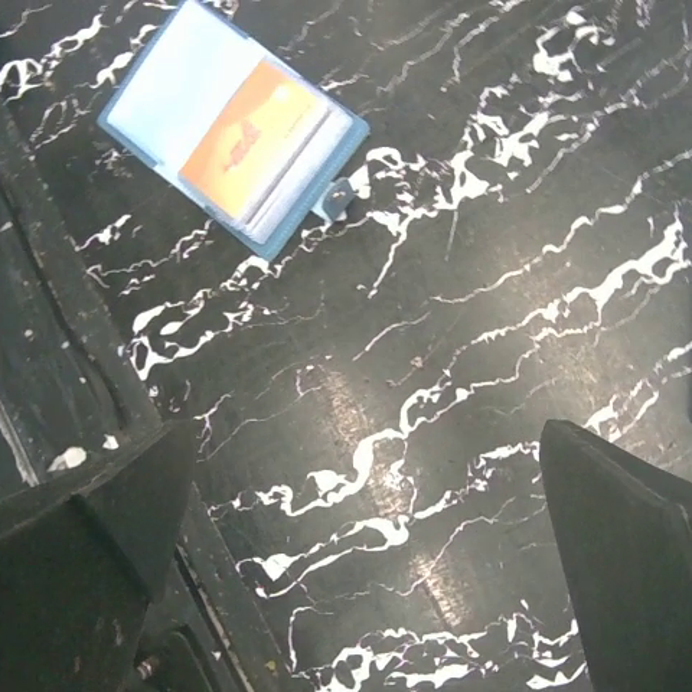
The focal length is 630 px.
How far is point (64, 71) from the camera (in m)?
0.424
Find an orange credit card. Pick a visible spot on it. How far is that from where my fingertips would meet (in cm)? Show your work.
Where the fingertips would meet: at (366, 432), depth ≈ 14.9 cm
Orange credit card: at (268, 118), depth ≈ 37.3 cm
Forward = object depth - fingertip depth = 37.3 - 14.9 = 22.4 cm
Right of the fingertips ≈ -6.1 cm
Down from the fingertips ≈ -15.9 cm
Distance = √(forward² + right² + down²) = √(22.4² + (-6.1)² + (-15.9)²) = 28.1 cm
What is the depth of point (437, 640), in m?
0.366
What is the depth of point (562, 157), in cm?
35.9
